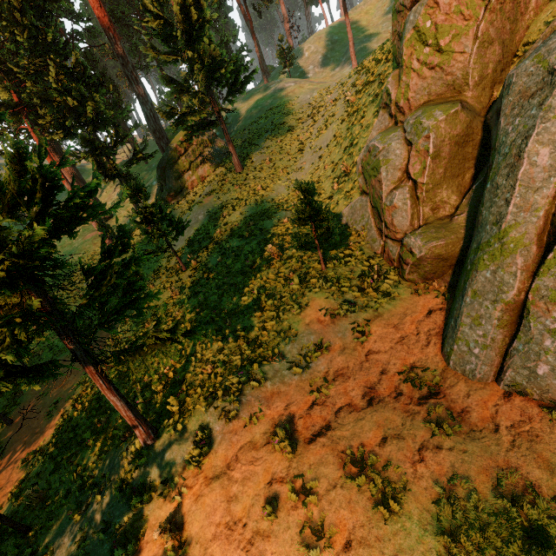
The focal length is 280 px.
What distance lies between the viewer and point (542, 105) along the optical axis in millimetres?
5988

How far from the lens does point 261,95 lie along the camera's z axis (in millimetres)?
38656

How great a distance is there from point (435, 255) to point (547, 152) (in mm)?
3759

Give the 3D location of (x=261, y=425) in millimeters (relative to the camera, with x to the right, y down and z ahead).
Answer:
(-475, 4353, 8219)

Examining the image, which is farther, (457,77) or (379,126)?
(379,126)

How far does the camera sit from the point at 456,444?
6.07 metres

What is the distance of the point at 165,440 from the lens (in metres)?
8.89

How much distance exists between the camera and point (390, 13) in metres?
45.7

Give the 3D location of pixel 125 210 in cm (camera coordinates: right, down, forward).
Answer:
(-2141, -945, 3903)

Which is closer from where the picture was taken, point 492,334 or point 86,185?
point 86,185

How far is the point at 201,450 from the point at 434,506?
237 inches

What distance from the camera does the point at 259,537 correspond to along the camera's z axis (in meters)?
6.25

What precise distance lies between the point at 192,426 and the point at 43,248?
21.6 ft

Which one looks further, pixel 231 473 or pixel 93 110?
pixel 93 110

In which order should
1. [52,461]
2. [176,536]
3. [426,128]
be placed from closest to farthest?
[176,536] < [426,128] < [52,461]

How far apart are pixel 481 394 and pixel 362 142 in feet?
42.4

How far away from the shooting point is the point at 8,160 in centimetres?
586

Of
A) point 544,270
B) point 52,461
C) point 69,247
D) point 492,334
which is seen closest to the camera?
point 544,270

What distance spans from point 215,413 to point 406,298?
742cm

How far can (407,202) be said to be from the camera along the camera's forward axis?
32.2 feet

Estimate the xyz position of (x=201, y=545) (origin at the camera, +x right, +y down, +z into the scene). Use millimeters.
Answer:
(-1844, 6479, 6742)

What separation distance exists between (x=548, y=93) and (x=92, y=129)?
1245 inches

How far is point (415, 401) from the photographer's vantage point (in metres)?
7.15
